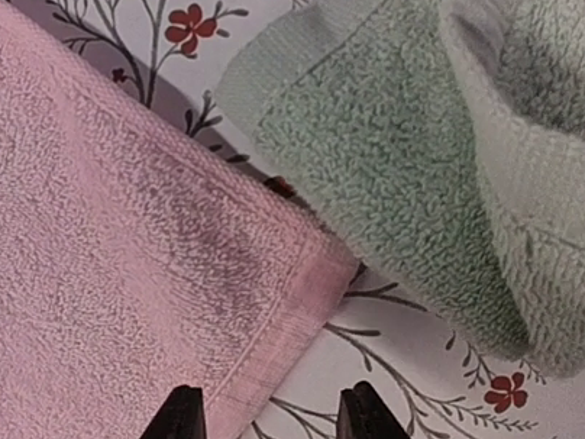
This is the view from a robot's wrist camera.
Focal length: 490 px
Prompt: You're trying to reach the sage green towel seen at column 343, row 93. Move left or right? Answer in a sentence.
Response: Relative to my fingers, the sage green towel seen at column 343, row 93 is on my right.

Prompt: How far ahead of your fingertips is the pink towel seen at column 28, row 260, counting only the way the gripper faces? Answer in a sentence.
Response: The pink towel seen at column 28, row 260 lies ahead of the gripper tips, along the gripper axis, by 0.047 m.

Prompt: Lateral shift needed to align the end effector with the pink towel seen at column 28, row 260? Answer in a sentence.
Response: With respect to the gripper tips, the lateral displacement of the pink towel seen at column 28, row 260 is 0.073 m to the left.

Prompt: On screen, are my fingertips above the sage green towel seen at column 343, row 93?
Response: No.

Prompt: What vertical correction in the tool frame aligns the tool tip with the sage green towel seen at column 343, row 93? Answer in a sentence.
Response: Measured in the wrist cam image, the sage green towel seen at column 343, row 93's vertical distance from the end effector's aim line is 0.058 m up.

